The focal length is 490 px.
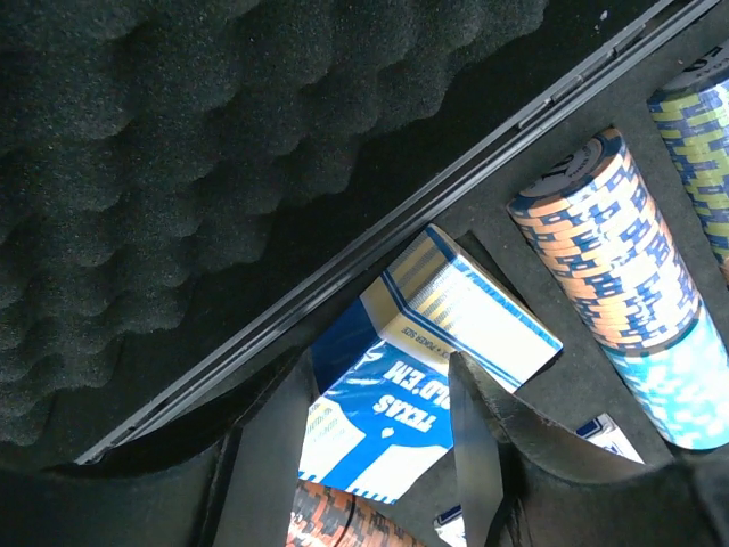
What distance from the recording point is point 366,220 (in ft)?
0.467

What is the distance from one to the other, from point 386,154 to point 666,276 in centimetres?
9.6

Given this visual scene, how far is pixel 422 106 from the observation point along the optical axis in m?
0.129

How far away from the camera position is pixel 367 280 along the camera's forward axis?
0.518ft

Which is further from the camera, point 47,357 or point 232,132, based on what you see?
point 47,357

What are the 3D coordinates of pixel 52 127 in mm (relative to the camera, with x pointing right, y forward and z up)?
(-52, 86, 25)

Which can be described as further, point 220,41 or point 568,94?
point 568,94

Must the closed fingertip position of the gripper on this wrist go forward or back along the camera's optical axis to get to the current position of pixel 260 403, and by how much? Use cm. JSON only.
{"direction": "back", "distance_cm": 5.1}

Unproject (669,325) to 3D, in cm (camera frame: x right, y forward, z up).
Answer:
(10.1, 15.5, -1.7)

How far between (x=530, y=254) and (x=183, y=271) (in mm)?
106

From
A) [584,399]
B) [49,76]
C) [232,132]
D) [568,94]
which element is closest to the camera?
[49,76]

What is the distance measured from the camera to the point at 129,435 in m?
0.175

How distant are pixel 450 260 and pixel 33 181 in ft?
0.311

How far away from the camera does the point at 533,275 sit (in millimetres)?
162

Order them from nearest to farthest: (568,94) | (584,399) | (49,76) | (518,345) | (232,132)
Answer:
1. (49,76)
2. (232,132)
3. (568,94)
4. (518,345)
5. (584,399)

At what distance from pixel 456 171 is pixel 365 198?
0.091 ft

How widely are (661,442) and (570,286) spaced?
0.110m

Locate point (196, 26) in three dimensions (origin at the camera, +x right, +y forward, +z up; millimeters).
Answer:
(-28, 84, 41)

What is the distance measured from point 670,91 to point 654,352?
0.086 meters

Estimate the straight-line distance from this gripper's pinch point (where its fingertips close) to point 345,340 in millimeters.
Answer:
12

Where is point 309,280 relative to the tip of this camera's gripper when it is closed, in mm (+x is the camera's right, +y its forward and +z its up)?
(-21, 2, 23)

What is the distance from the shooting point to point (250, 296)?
0.502 ft

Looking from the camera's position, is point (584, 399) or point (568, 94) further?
point (584, 399)

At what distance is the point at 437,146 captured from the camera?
137 millimetres

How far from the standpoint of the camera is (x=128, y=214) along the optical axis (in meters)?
0.118

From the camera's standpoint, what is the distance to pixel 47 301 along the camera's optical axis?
0.127 meters

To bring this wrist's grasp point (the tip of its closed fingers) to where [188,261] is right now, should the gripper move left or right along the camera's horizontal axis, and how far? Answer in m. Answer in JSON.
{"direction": "left", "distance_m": 0.053}
